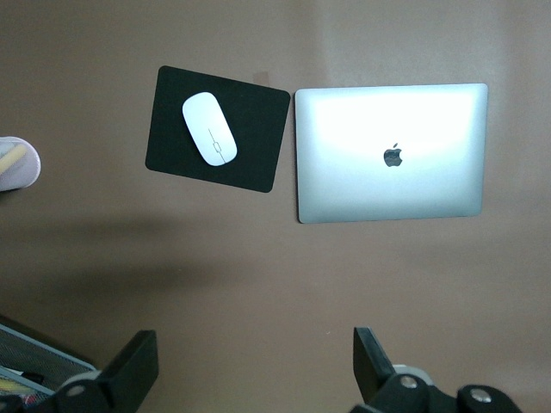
### fingers -> the laptop located at (387, 152): lateral, vertical, depth, in centimeters? Answer in JSON. Use signs: + is right and down and forward.
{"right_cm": 18.3, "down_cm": -12.1, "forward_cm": 37.6}

